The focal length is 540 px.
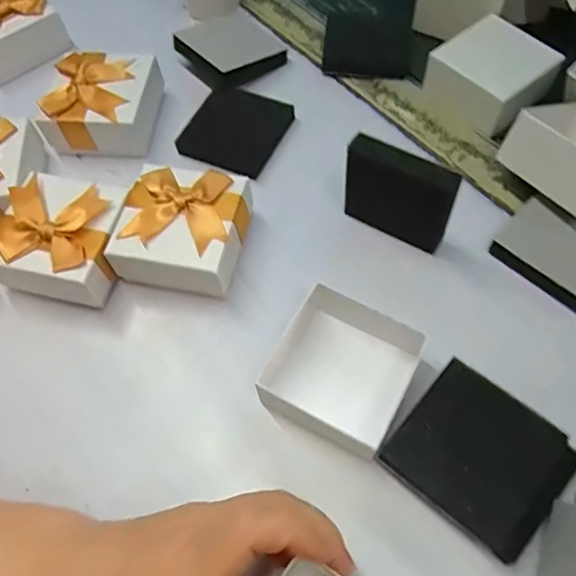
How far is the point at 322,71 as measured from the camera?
1.376 feet

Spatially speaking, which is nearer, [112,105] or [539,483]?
[539,483]

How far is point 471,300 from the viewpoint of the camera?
1.090ft

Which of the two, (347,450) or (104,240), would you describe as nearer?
(347,450)

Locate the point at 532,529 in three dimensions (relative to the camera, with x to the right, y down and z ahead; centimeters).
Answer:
(11.4, 11.3, 25.3)

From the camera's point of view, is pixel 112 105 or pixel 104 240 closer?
pixel 104 240

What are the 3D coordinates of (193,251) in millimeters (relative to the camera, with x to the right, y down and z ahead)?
(-54, -21, 309)

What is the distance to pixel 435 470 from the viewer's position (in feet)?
0.831

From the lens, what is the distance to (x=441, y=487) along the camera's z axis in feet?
0.819

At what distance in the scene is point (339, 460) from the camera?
28.1 centimetres

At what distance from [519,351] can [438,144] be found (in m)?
0.158

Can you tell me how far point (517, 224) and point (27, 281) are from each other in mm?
299

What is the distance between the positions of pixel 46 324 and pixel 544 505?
29.2 cm

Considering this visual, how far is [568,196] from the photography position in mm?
313

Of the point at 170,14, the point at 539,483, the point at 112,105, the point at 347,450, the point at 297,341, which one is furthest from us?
the point at 170,14

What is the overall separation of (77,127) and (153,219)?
0.112 metres

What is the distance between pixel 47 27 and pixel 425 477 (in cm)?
42.3

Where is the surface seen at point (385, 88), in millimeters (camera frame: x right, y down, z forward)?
(74, -152, 412)

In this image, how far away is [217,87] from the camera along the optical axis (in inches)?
15.79

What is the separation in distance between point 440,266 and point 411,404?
0.107 meters

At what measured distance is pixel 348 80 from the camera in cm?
42.0

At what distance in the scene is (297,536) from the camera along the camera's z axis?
0.202 meters

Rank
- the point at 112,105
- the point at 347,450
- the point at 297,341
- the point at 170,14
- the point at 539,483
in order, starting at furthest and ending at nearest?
the point at 170,14, the point at 112,105, the point at 297,341, the point at 347,450, the point at 539,483
